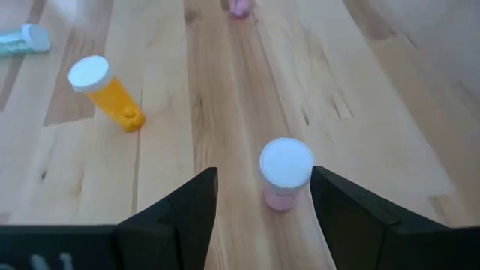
(1) Trimming the image from the bottom edge upward, which of the small orange bottle at pixel column 92, row 79 or the cap at pixel column 34, row 33 stays visible longer?
Solution: the cap
(2) Towing the cap at pixel column 34, row 33 and the small orange bottle at pixel column 92, row 79 away from the lens together, is the small orange bottle at pixel column 92, row 79 the trailing one?
Solution: yes
(3) After the wrist spins the camera 360 degrees about its viewing axis, where does the small orange bottle at pixel column 92, row 79 appear, right or left?
Solution: left
(4) Which direction in the camera image, left or right, would you advise sending the gripper so it ends up nearer the cap at pixel column 34, row 33?
Solution: left
(5) To put the cap at pixel column 34, row 33 at the image centre by sliding the object itself, should it move right or left?
Solution: right
